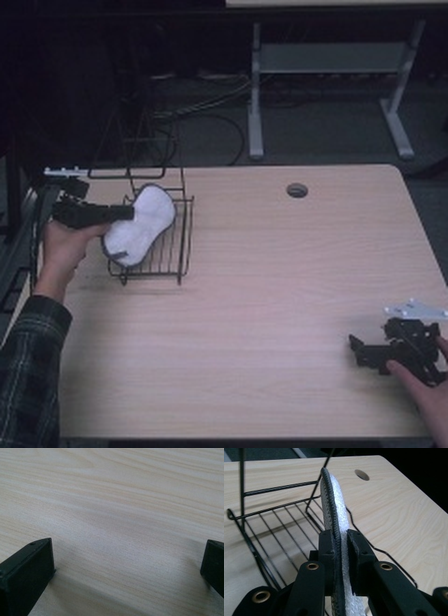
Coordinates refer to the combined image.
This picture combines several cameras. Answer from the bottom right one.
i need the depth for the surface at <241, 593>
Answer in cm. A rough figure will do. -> Looks like 15 centimeters.
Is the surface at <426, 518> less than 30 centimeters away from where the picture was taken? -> Nope
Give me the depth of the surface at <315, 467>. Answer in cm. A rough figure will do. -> It's about 35 centimeters away.
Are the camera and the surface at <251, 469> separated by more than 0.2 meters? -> Yep
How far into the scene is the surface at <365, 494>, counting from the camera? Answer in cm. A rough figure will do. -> Close to 39 centimeters.
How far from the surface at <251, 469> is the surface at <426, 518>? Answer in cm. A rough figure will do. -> 46 centimeters
